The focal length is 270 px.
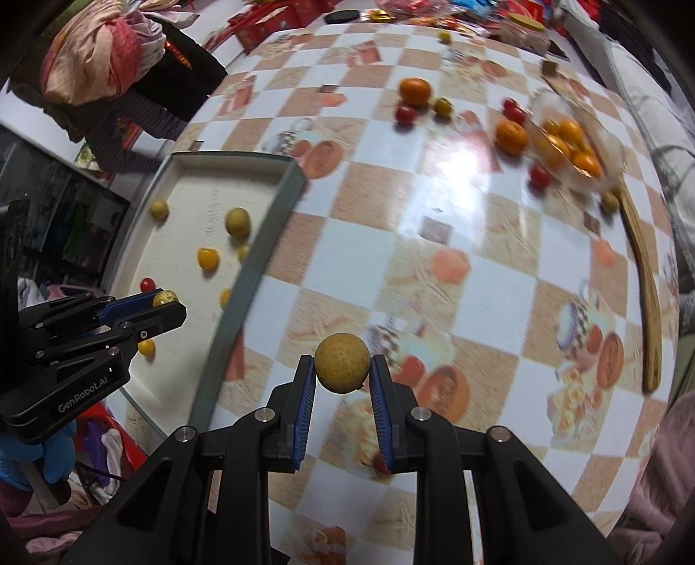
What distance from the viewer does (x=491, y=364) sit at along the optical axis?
0.176 meters

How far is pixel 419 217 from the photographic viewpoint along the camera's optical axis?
212mm

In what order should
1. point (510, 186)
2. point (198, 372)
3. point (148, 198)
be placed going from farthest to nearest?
point (148, 198) → point (198, 372) → point (510, 186)

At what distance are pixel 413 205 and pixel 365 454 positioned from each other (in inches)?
8.23

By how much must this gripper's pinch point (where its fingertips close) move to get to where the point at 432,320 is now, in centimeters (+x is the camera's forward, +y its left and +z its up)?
(6.5, -6.8, 1.9)

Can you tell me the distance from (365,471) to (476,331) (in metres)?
0.140

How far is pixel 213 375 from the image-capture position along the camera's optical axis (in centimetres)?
20.7

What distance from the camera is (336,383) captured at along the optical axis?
109 millimetres

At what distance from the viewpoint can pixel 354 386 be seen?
11.1 centimetres

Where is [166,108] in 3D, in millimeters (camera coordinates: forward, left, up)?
(676, 679, 730)

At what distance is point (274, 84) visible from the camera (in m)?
0.303

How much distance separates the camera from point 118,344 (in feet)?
0.346

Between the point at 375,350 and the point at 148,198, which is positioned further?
the point at 148,198

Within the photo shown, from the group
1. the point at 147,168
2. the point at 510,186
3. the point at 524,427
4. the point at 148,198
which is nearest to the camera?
the point at 524,427

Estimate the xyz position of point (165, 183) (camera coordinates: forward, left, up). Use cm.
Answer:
(27.9, 23.6, 15.2)

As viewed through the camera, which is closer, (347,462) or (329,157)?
(347,462)

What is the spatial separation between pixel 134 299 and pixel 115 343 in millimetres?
56

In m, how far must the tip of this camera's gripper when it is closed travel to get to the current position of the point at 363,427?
0.090

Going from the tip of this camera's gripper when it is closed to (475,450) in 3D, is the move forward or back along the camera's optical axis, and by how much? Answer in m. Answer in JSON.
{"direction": "back", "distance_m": 0.071}

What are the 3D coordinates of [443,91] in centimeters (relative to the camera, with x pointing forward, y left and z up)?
(23.4, -12.4, 24.7)

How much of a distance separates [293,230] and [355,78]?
240 millimetres

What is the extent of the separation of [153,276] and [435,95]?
401 mm

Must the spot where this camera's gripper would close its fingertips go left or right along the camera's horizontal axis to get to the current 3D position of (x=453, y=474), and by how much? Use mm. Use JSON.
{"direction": "right", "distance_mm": 25}

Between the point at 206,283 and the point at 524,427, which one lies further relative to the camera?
the point at 206,283

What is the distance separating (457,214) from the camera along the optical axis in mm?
204

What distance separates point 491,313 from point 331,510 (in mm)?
213

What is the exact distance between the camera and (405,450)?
61 mm
